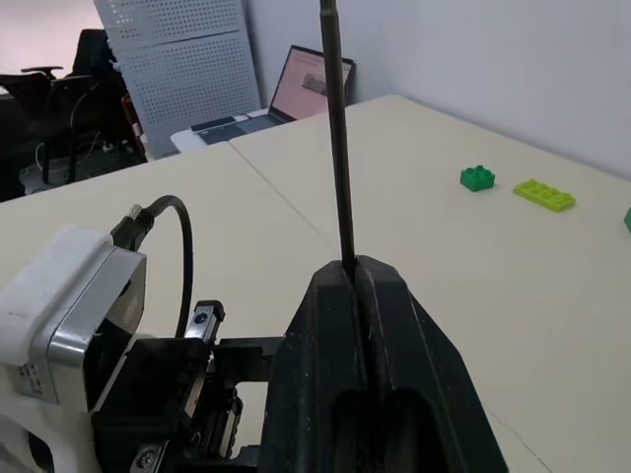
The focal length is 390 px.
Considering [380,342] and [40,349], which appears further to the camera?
[40,349]

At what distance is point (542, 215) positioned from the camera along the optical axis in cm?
46.3

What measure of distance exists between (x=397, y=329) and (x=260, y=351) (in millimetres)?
114

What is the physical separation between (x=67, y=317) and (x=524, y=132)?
685 mm

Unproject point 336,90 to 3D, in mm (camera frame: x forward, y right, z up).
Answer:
(77, 5, 29)

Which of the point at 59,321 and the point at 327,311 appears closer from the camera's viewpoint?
the point at 327,311

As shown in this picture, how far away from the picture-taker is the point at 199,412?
15.7 cm

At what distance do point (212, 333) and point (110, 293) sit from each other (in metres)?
0.071

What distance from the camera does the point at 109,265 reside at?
0.380 ft

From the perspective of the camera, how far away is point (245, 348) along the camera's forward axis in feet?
0.555

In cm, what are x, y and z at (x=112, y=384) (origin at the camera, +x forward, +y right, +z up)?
(13.3, -7.0, -5.1)

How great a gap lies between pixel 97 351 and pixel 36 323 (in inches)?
0.78

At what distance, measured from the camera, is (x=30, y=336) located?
0.303ft

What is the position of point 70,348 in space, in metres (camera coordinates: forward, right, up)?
(0.096, -0.061, -0.028)

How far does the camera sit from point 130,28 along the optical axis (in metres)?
1.179

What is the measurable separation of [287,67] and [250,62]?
1.038 feet

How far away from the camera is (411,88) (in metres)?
0.805

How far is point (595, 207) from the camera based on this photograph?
1.522 ft

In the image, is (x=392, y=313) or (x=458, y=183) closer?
(x=392, y=313)

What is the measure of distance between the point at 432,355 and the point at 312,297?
24 mm

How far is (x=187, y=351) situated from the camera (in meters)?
0.149

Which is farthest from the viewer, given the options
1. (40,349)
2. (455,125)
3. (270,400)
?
(455,125)

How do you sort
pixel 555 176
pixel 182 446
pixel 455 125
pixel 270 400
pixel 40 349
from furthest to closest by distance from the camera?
1. pixel 455 125
2. pixel 555 176
3. pixel 182 446
4. pixel 40 349
5. pixel 270 400
